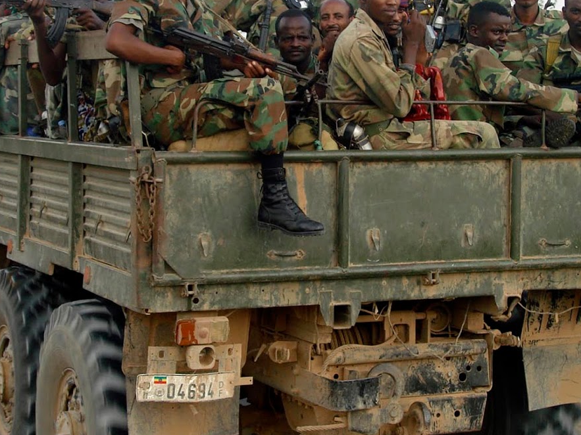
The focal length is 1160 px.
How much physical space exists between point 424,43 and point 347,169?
1.65 m

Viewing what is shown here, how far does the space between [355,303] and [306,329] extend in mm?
246

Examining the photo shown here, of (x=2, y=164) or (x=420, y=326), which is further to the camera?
(x=2, y=164)

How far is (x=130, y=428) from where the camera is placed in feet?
14.3

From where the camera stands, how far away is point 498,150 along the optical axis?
4664mm

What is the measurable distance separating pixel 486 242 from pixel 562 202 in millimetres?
390

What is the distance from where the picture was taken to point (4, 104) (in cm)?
648

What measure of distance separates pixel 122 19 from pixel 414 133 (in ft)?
4.32

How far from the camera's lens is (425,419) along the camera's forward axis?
4567 millimetres

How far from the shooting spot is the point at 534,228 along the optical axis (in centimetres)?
474

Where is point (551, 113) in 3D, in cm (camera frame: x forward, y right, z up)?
(507, 113, 45)

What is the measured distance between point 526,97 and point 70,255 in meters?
2.13

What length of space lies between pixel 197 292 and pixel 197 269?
8 centimetres

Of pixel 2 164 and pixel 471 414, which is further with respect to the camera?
pixel 2 164

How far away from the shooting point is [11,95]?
21.1 ft

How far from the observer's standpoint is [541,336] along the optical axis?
5008 mm

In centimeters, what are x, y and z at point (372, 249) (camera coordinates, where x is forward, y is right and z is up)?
(448, 32, -12)

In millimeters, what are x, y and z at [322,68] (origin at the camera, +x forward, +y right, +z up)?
(6190, 172, 797)

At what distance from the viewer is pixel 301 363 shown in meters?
4.61

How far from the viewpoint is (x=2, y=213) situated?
5.95 meters
